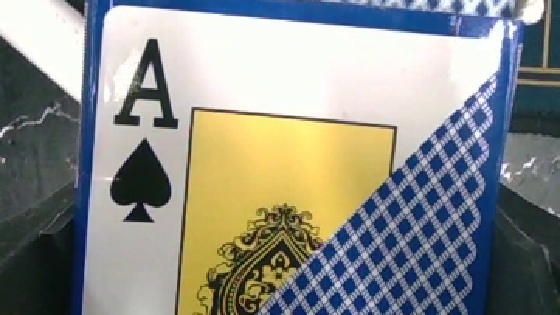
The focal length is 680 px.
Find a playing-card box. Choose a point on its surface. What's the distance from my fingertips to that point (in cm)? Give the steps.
Where the fingertips would meet: at (284, 166), depth ≈ 14.9 cm
Playing-card box: at (293, 120), depth ≈ 10.1 cm
Forward = object depth - fingertip depth = 10.1 - 14.9 = -4.8 cm
Right of the fingertips ≈ 0.2 cm
Down from the fingertips ≈ -1.3 cm
Distance = √(forward² + right² + down²) = √((-4.8)² + 0.2² + (-1.3)²) = 5.0 cm
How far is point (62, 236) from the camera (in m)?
0.10
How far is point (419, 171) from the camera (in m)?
0.10
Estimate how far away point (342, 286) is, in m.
0.10
